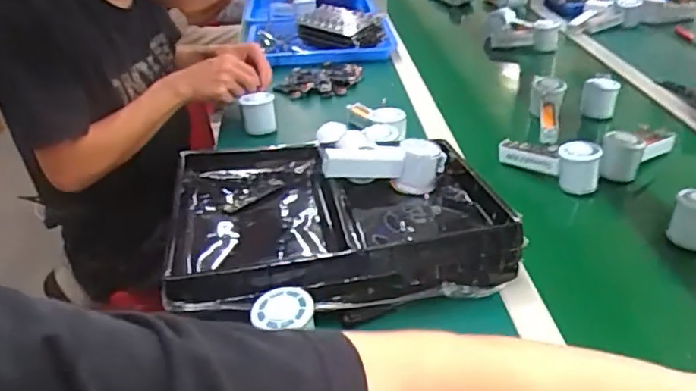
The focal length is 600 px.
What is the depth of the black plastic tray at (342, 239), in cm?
72.8
